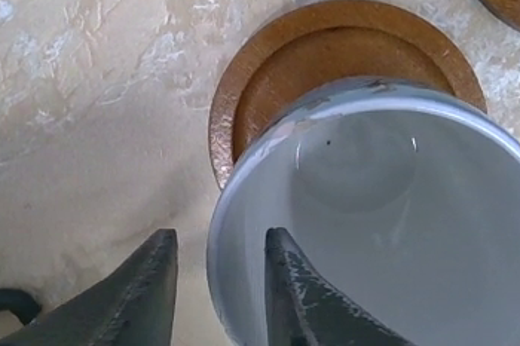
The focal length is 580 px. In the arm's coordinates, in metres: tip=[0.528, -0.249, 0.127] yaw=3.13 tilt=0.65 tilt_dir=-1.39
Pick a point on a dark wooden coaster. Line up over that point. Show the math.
Dark wooden coaster: pixel (335, 49)
Going straight down, the gripper lands at: (220, 240)
Offset right in the image ≈ 0.028 m
Offset up in the image ≈ 0.046 m
Image right, in the arm's axes = (cos(yaw), sin(yaw)) = (cos(3.13), sin(3.13)) = (-1.000, 0.012)
Image up, in the arm's axes = (-sin(yaw), cos(yaw)) = (-0.012, -1.000)
Move = offset right * image right + offset up * image up = 0.028 * (-1.000, 0.012) + 0.046 * (-0.012, -1.000) = (-0.029, -0.046) m
New position = tip + move = (0.528, -0.249) + (-0.029, -0.046) = (0.499, -0.295) m
Length of the move = sqrt((-0.029)^2 + (-0.046)^2) = 0.054 m
Already lined up (within 0.02 m)? 0.054 >= 0.02, so no
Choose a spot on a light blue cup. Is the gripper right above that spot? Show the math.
Light blue cup: pixel (394, 213)
Going straight down, the gripper lands at: (220, 240)
Offset right in the image ≈ 0.053 m
Offset up in the image ≈ -0.014 m (measured parallel to the ground, though from here the point appears above the landing spot)
Image right, in the arm's axes = (cos(yaw), sin(yaw)) = (cos(3.13), sin(3.13)) = (-1.000, 0.012)
Image up, in the arm's axes = (-sin(yaw), cos(yaw)) = (-0.012, -1.000)
Move = offset right * image right + offset up * image up = 0.053 * (-1.000, 0.012) + (-0.014) * (-0.012, -1.000) = (-0.053, 0.015) m
New position = tip + move = (0.528, -0.249) + (-0.053, 0.015) = (0.475, -0.234) m
Length of the move = sqrt((-0.053)^2 + 0.015^2) = 0.055 m
Lined up (within 0.02 m)? 0.055 >= 0.02, so no
